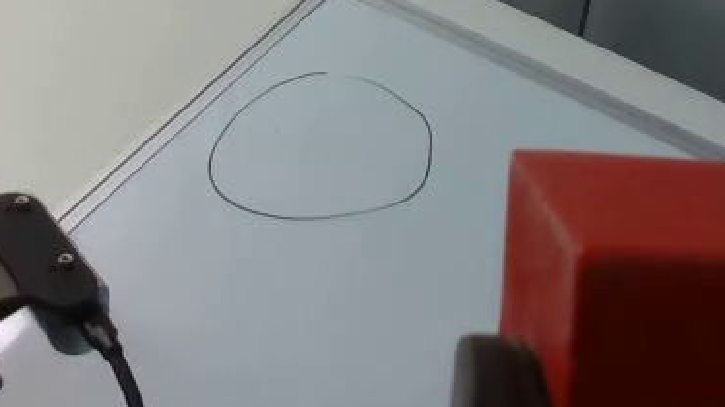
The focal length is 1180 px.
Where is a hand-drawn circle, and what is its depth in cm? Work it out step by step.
Pixel: (322, 148)
Endpoints: (214, 146), (431, 146)
Apparent size = 431 - 214 = 217 px
True size ≈ 13.3 cm
Depth = focal length × true size / apparent size = 1180 × 13.3 / 217 = 72.3 cm
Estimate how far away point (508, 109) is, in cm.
75.0
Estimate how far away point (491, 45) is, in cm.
79.1
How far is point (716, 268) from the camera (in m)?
0.093
